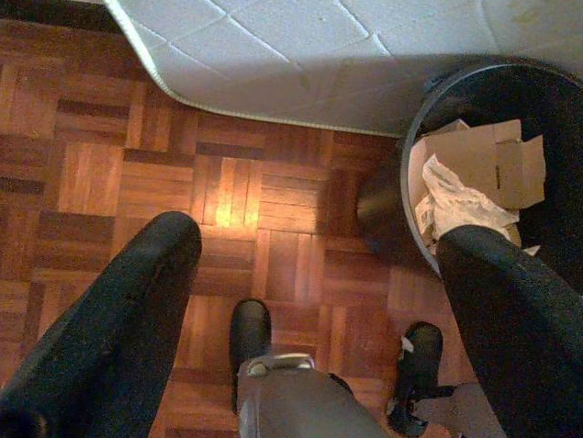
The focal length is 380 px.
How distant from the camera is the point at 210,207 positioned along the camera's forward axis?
647 millimetres

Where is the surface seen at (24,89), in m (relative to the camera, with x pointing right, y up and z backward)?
(-0.458, 0.222, -0.632)

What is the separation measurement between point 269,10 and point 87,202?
1.489 ft

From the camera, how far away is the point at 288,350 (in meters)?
0.642

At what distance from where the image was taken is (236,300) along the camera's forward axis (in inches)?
25.24

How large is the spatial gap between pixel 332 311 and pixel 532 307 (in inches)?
23.98

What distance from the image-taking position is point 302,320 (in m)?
0.651

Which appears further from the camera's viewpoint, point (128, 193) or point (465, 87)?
point (128, 193)

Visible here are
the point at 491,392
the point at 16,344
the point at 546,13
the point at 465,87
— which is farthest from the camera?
the point at 16,344

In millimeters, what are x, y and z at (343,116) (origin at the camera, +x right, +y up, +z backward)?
(88, 173, -621)

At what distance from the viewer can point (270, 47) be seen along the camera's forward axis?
0.429m

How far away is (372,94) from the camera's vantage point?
0.530m

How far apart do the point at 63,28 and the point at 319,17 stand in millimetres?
525

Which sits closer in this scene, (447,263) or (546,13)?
(447,263)

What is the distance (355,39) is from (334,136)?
0.934ft

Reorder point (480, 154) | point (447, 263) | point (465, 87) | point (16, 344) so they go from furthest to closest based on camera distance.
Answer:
point (16, 344) → point (480, 154) → point (465, 87) → point (447, 263)

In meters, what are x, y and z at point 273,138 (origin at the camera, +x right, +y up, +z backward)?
(-0.033, 0.145, -0.665)

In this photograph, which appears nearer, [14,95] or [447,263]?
[447,263]

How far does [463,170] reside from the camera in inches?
21.26

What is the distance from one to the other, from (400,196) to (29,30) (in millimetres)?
688

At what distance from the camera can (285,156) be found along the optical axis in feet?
2.189

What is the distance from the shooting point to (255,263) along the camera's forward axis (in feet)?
2.130

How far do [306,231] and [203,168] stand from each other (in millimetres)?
213
